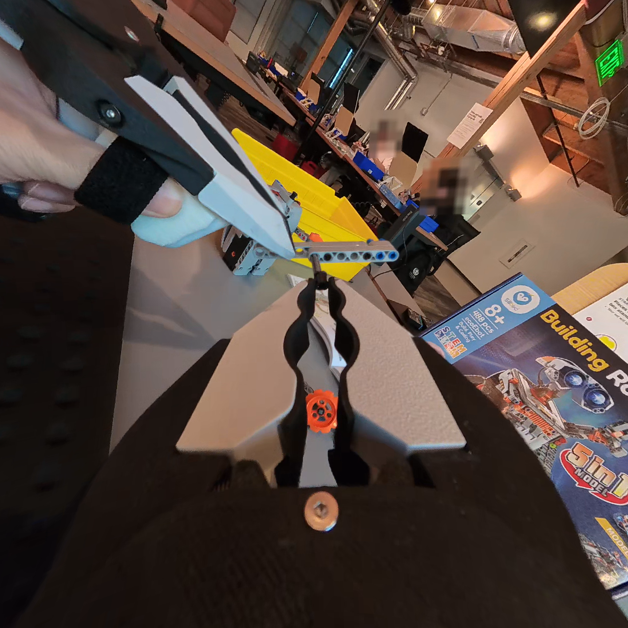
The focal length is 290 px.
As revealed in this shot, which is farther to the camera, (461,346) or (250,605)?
(461,346)

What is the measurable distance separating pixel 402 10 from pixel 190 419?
3692 mm

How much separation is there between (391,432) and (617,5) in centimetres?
469.6

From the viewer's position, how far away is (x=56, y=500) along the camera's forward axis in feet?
0.49

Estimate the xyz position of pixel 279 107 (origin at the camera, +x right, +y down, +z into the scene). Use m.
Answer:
(-0.169, -1.064, 1.484)

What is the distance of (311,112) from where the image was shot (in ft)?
13.05

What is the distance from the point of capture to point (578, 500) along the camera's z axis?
304 mm

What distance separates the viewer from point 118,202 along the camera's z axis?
0.12m

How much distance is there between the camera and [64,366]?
0.615 ft

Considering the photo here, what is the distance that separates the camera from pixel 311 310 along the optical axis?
0.12 metres

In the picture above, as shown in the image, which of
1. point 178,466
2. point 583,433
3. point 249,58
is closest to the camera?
point 178,466

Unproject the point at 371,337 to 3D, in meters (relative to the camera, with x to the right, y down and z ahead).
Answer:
(0.019, 0.007, 0.095)

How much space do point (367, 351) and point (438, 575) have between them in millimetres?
54

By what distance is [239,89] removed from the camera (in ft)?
4.59

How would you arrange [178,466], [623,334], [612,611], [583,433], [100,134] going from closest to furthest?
1. [612,611]
2. [178,466]
3. [100,134]
4. [583,433]
5. [623,334]

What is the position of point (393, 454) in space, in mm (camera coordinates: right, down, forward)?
(18, 31, 65)

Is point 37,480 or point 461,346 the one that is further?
point 461,346

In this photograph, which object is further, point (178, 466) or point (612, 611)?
point (178, 466)

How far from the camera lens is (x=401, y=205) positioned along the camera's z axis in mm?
2214

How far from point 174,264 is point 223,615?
1.128 ft

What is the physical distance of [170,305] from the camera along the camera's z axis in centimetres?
29.5

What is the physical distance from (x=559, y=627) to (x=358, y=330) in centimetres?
7.2

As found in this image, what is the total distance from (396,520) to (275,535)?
0.02 meters
